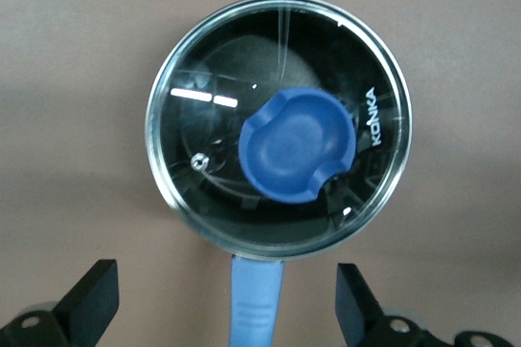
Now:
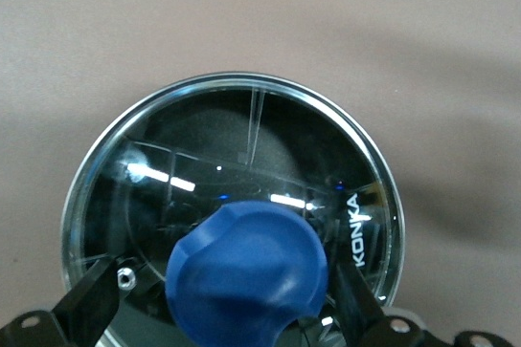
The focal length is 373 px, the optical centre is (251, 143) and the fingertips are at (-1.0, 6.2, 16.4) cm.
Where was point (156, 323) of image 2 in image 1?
[222, 207]
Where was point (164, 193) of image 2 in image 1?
[210, 111]
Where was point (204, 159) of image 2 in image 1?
[241, 79]
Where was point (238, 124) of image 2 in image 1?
[268, 47]
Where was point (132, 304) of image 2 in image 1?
[203, 192]
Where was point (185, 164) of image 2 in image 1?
[226, 85]
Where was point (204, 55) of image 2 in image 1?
out of view
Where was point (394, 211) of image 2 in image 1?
[405, 114]
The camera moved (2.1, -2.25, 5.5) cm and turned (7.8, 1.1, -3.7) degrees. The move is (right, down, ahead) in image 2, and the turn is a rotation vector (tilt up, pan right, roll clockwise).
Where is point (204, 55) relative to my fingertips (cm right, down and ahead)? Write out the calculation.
In image 1: out of view, so can't triangulate
Estimated depth ≈ 26.4 cm
Right of the camera = (x - centre x) * depth / focal length = (204 - 251) * 26.4 / 373 = -3.3 cm
Down from the camera = (y - centre y) * depth / focal length = (55 - 143) * 26.4 / 373 = -6.2 cm
From the fingertips = (right, down, depth) - fingertips = (-3.3, -6.2, 26.4) - (-1.0, 6.2, 16.4) = (-2.3, -12.4, 10.0) cm
Would closing now pinch that exact spot? no
